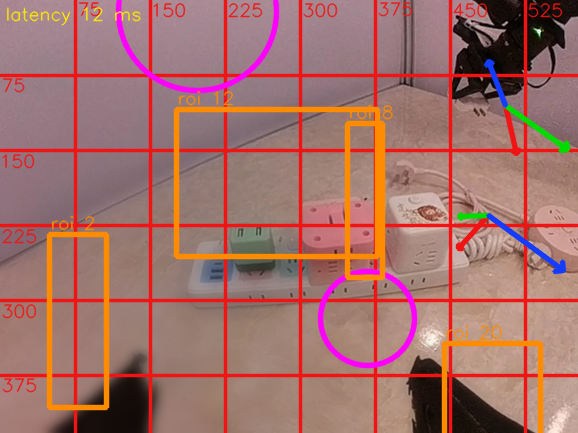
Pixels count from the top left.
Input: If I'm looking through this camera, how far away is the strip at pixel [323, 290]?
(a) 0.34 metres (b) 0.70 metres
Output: a
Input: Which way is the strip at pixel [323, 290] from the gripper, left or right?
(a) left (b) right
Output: b
